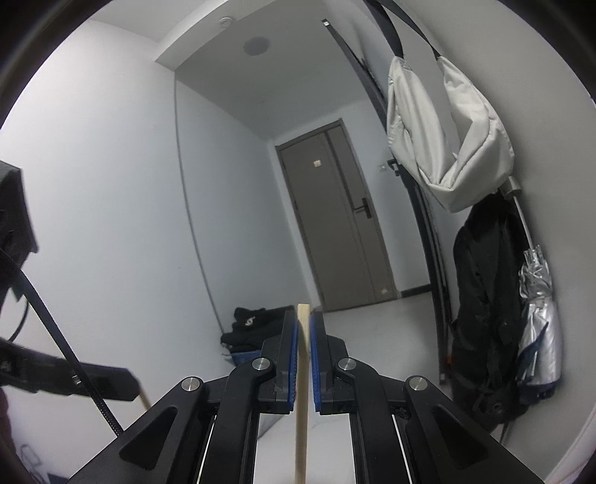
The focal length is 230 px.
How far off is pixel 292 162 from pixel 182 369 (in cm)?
232.8

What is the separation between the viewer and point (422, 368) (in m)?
0.99

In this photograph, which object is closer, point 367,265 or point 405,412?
point 405,412

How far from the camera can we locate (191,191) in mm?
1300

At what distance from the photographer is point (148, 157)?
3.286 ft

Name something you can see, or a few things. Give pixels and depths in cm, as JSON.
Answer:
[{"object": "door", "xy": [335, 223], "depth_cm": 242.9}]

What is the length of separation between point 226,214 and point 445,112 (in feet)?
5.07

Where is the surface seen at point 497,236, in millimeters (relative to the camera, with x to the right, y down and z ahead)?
(285, -31, 249)

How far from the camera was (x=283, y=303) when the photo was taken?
2.05 meters

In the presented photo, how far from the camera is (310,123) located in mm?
2323

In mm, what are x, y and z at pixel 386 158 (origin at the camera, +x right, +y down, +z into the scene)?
(844, -1028, 2100)

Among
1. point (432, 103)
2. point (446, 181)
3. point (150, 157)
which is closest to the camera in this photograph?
point (446, 181)

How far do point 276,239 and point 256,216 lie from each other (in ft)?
1.12

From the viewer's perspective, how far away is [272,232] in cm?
218.6

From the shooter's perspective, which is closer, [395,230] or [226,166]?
[226,166]

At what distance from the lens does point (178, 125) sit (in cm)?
124.6

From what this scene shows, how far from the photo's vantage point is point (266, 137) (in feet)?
8.16

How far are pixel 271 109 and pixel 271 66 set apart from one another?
64.8 cm
